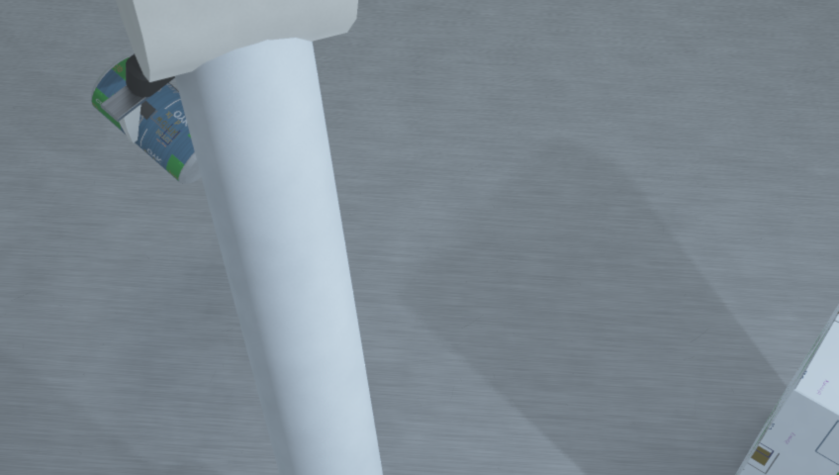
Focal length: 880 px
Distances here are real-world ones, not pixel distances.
Measured point to point, the spot at pixel (326, 307) and the spot at pixel (271, 16) are 15 centimetres apart.
Of the spot at pixel (825, 440) and the spot at pixel (351, 218), the shallower in depth is the spot at pixel (825, 440).
From where the picture was taken, the spot at pixel (215, 70) is about 35 centimetres away.
From the viewpoint of this photo, the spot at pixel (735, 152) is 109 centimetres away.
The actual distance between the spot at pixel (735, 152) and the spot at pixel (825, 440) is close to 61 centimetres.
From the spot at pixel (351, 218) to the spot at pixel (294, 64) it is 65 centimetres.
The picture puts the spot at pixel (271, 16) at a depth of 33 centimetres.
The picture puts the spot at pixel (326, 307) at a depth of 42 centimetres.
